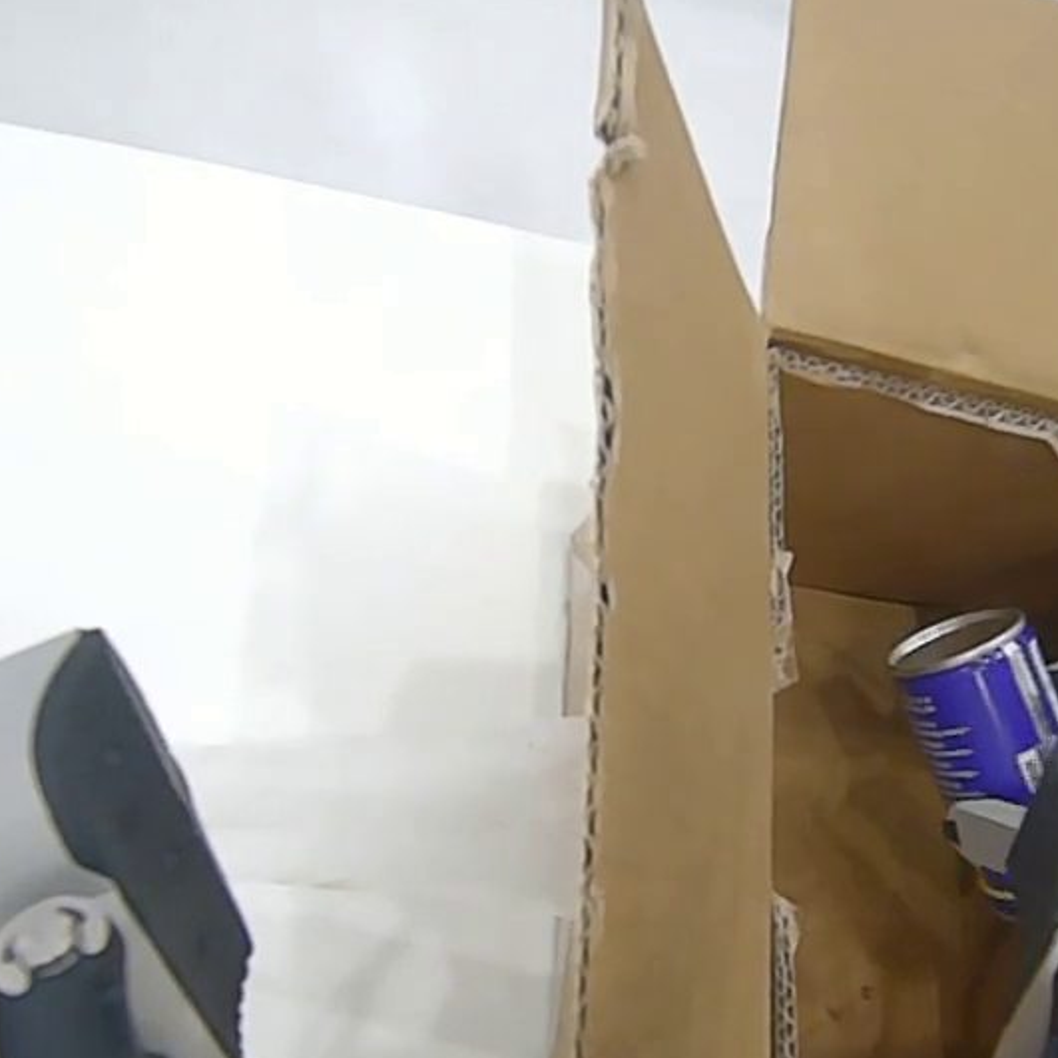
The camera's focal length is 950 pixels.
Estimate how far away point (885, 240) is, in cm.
25.9
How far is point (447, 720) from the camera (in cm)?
36.1
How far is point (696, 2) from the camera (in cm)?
134.9
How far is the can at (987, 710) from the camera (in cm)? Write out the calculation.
True size ≈ 4.1 cm
Edge pixels: (919, 737), (1051, 687)
Apparent size = √((1051 - 919)² + (737 - 687)²) = 141 px
Depth = focal length · true size / apparent size = 950 · 4.1 / 141 = 27.6 cm
